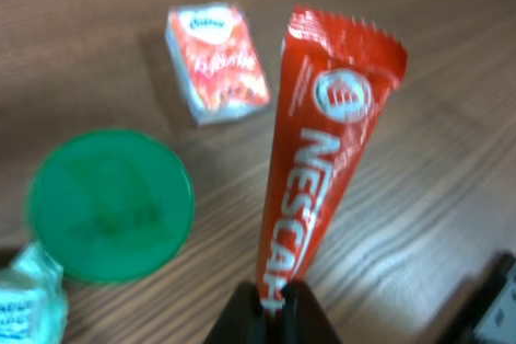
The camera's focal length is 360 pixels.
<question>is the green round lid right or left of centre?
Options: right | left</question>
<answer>left</answer>
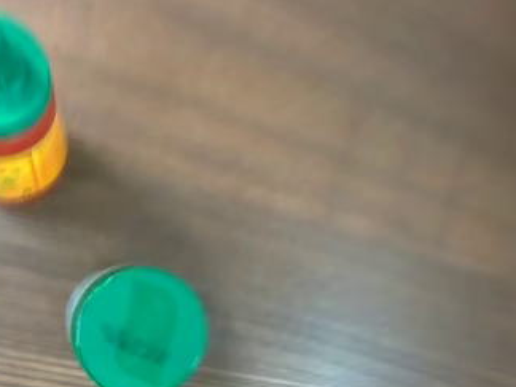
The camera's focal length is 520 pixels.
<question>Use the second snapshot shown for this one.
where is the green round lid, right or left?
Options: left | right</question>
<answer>left</answer>
